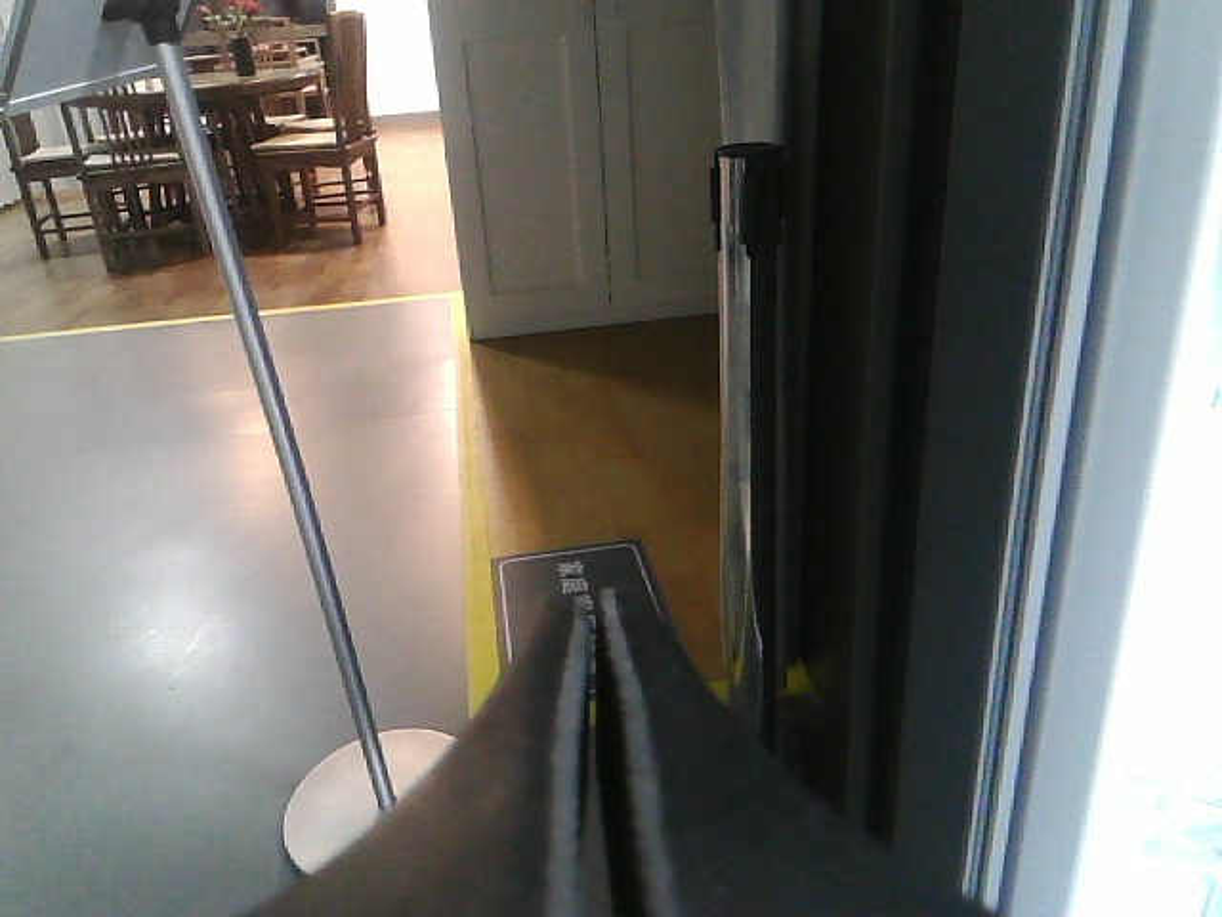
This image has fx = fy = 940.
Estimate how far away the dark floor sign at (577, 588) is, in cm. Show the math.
Actual span ≈ 28.8 cm
Edge pixels: (502, 610), (650, 568)
Span in the image = √((650 − 502)² + (610 − 568)²) = 154 px
Depth = focal length × actual span / span in the image = 940 × 28.8 / 154 = 175.8 cm
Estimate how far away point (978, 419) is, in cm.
36.1
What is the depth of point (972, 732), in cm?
40.8
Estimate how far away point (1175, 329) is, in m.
0.315
